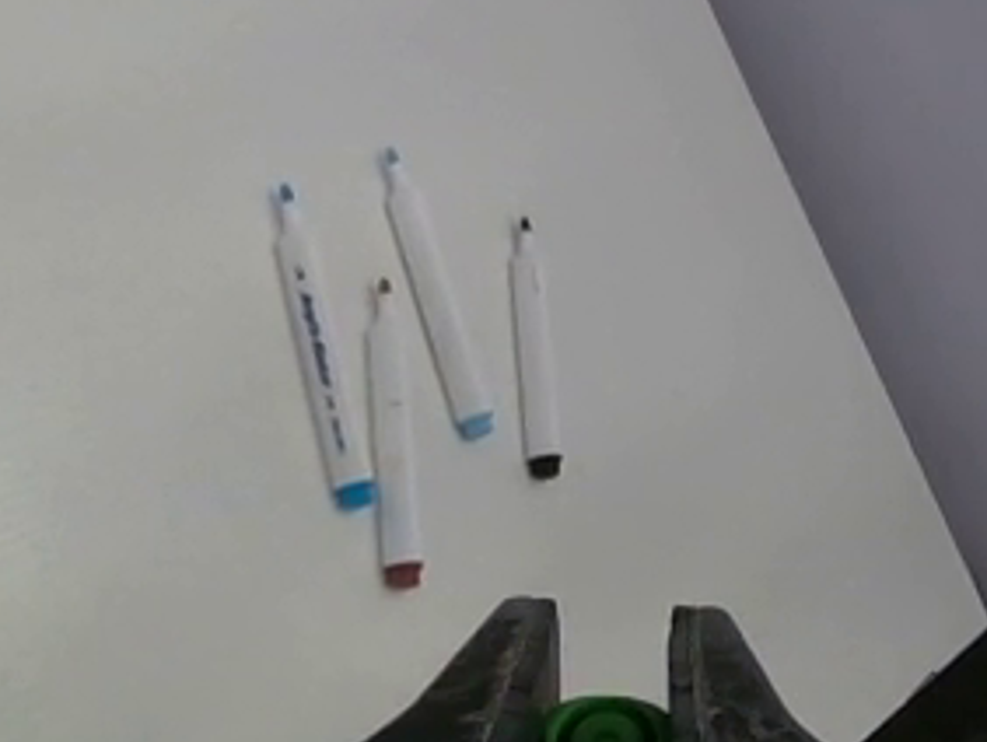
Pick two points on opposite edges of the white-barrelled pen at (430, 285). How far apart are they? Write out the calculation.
Actual size ≈ 11.3 cm
Endpoints: (385, 149), (480, 434)
Size in the image = sqrt((480 - 385)^2 + (434 - 149)^2) = 300 px
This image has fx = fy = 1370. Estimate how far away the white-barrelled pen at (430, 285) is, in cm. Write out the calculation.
Distance = focal length * actual size / size in the image = 1370 * 11.3 / 300 = 51.6 cm
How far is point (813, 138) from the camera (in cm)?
79.6
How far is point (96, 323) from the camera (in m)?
0.389
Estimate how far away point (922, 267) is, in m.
0.793
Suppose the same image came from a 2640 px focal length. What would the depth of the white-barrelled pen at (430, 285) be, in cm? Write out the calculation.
Distance = focal length * actual size / size in the image = 2640 * 11.3 / 300 = 99.4 cm
